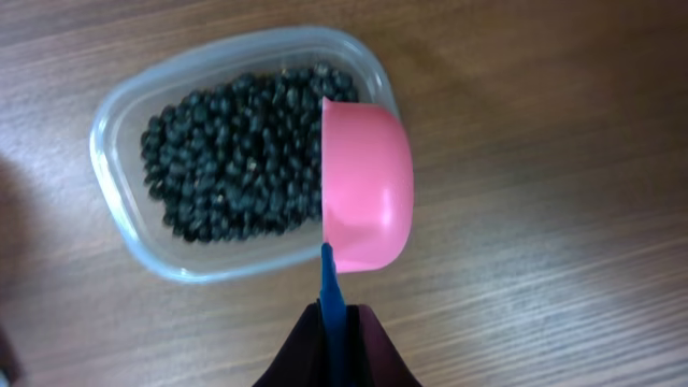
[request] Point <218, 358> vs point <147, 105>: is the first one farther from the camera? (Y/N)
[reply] Y
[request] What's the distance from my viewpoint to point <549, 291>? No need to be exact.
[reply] The estimated depth of point <549, 291> from the camera is 29 cm.
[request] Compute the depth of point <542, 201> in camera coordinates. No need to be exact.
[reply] The distance between the camera and point <542, 201> comes out to 28 cm.
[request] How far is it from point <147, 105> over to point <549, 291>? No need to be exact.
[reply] A string stretched from point <147, 105> to point <549, 291> would measure 33 cm.
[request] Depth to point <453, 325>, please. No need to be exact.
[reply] The camera depth at point <453, 325> is 29 cm.
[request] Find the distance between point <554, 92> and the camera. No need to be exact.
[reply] The range from the camera to point <554, 92> is 26 cm.
